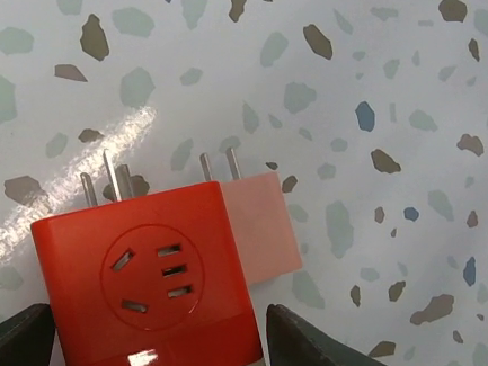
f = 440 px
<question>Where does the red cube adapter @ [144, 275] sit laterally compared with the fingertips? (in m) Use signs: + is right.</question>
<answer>-0.003</answer>
